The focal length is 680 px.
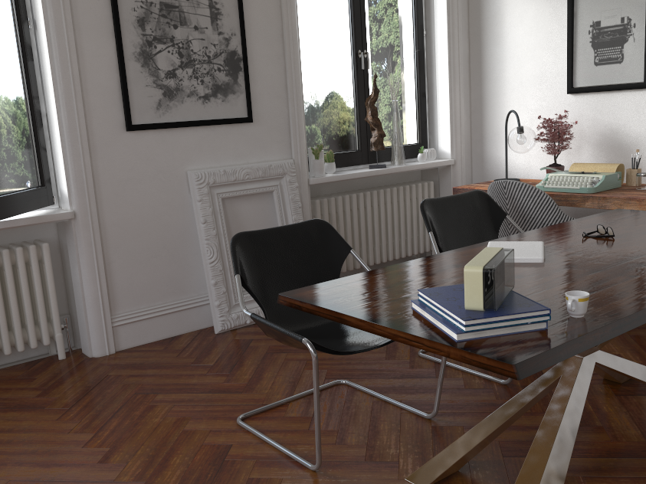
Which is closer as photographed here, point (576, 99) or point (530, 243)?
point (530, 243)

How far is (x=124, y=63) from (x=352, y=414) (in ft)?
7.99

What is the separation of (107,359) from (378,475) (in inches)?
83.6

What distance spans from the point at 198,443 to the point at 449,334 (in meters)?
1.54

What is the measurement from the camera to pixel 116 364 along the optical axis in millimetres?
3976

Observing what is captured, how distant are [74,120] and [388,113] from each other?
2.74 meters

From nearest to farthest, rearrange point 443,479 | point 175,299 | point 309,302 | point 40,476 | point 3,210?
point 309,302, point 443,479, point 40,476, point 3,210, point 175,299

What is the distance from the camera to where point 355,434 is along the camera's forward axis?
2.92 meters

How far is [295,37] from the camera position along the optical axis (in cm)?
473

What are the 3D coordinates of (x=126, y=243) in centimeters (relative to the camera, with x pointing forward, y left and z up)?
(417, 121, -1)

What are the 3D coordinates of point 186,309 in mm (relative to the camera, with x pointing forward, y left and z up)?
(4463, 898, -447)

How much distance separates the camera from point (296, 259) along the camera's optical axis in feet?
10.3

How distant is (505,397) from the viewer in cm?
319

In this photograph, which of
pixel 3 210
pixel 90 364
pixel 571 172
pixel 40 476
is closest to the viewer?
pixel 40 476

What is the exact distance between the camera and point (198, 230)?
4375 millimetres

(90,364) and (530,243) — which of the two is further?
(90,364)

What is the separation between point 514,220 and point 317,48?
210cm

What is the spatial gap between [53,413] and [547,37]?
4.34m

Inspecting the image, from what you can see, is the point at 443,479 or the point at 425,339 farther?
the point at 443,479

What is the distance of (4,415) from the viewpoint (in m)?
3.35

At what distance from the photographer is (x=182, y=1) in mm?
4213

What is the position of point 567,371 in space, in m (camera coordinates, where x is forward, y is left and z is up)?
(2.64, -0.95, -0.50)

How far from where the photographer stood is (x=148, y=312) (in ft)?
14.1
